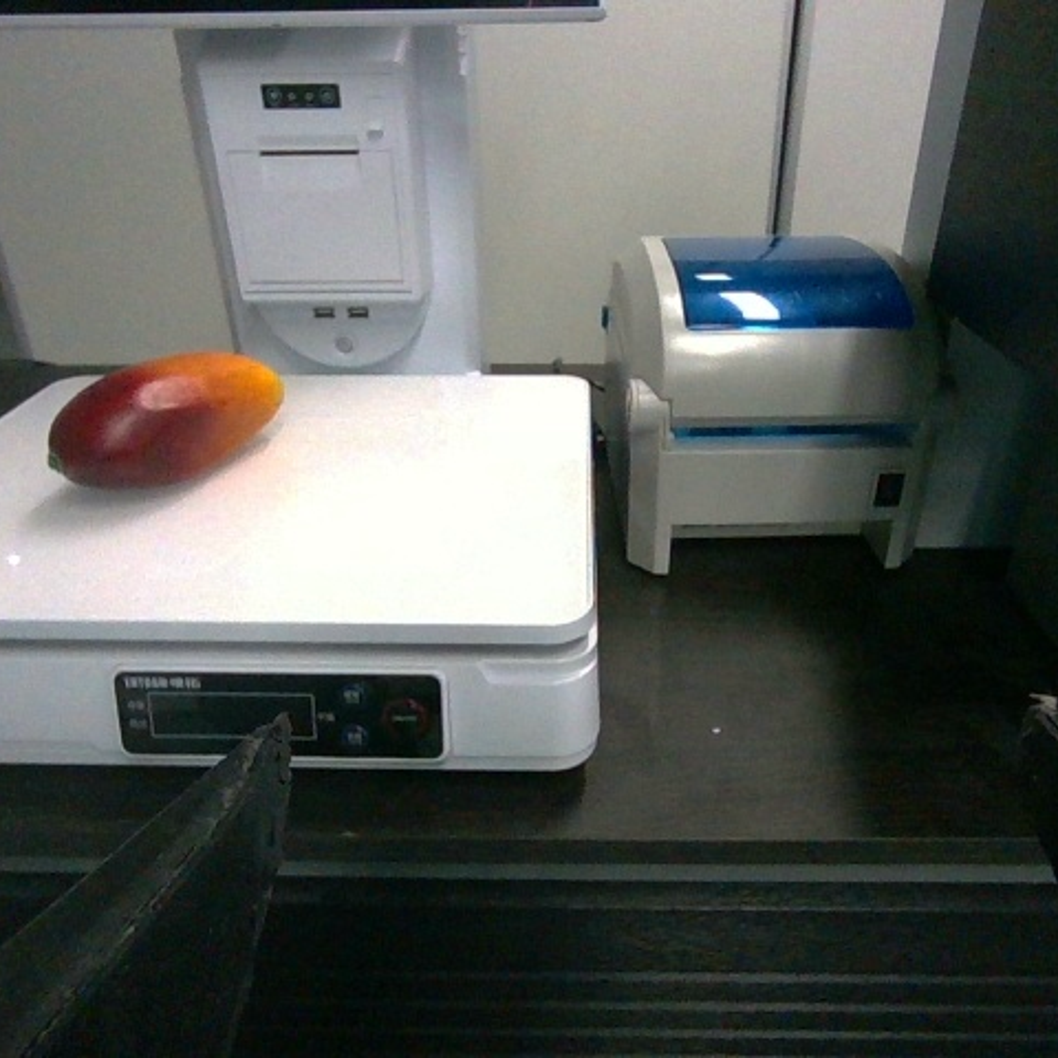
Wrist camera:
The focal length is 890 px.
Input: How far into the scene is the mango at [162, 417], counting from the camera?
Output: 41.3 centimeters.
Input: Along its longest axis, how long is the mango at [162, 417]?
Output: 11.2 centimeters.
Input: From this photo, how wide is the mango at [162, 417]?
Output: 5.9 centimeters.
